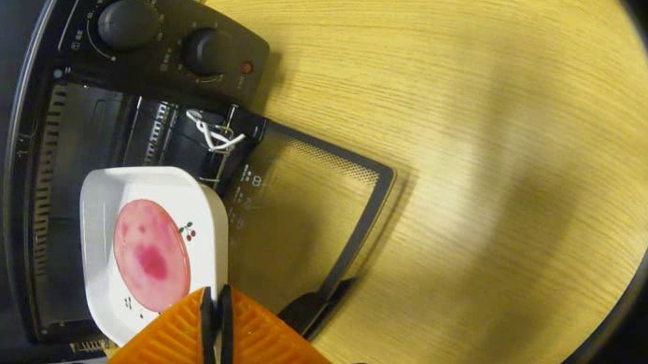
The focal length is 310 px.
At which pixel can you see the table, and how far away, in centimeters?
(460, 60), 17.4 centimeters

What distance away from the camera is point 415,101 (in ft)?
0.628

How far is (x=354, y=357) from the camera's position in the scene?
20.0 cm

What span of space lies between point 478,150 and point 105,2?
237 millimetres

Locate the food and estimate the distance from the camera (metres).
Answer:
[152,254], 0.167 metres

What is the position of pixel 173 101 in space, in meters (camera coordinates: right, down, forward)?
(-0.102, -0.066, 0.188)

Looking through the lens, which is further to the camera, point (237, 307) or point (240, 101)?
point (240, 101)

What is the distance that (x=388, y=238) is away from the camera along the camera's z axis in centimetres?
19.9

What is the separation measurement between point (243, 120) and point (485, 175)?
17.2 centimetres

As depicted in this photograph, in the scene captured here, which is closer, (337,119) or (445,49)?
(445,49)

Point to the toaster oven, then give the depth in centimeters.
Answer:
(59, 106), 12.2 centimeters

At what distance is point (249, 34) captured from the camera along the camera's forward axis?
7.99 inches

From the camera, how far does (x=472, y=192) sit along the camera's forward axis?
17.4 centimetres

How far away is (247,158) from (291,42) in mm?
122

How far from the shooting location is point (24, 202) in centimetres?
11.7

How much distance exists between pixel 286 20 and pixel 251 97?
0.094 metres

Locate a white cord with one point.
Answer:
[211, 138]

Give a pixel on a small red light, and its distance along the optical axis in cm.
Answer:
(246, 67), 21.6 cm

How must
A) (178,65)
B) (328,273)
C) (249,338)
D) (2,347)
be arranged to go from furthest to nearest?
(2,347) → (328,273) → (178,65) → (249,338)

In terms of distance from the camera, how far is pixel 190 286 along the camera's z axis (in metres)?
0.152

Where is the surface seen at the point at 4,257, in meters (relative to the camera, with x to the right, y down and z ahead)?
(-0.698, 0.219, 0.388)

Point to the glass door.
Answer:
(311, 200)

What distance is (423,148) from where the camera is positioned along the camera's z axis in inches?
7.47
